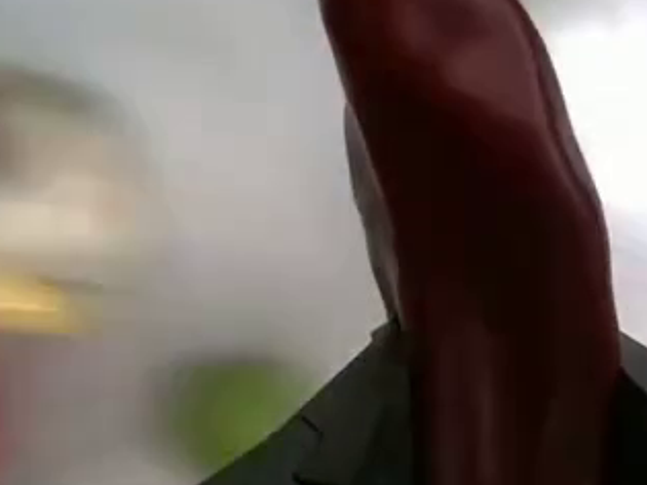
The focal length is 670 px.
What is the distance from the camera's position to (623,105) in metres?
0.21

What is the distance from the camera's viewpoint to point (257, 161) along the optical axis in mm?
244

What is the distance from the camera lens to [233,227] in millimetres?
249

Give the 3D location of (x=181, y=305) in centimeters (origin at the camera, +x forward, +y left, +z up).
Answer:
(25.8, 5.0, -2.3)

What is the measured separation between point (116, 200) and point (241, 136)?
0.176 ft

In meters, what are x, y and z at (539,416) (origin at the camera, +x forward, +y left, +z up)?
(0.083, -0.028, -0.022)

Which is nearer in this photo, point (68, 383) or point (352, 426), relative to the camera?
point (352, 426)

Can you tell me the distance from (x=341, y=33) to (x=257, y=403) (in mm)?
192

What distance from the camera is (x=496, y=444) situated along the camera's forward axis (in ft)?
0.28

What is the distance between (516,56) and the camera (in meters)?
0.08

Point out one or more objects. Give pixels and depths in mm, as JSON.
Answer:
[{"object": "dark red pod", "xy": [473, 225], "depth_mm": 81}]

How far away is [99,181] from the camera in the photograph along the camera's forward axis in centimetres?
26.2

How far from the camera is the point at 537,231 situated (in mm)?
79

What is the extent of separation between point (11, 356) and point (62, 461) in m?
0.04

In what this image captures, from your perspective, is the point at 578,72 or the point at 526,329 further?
the point at 578,72

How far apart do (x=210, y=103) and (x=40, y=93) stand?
0.217 ft

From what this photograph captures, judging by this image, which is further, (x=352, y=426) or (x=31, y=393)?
(x=31, y=393)

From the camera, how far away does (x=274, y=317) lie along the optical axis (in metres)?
0.25
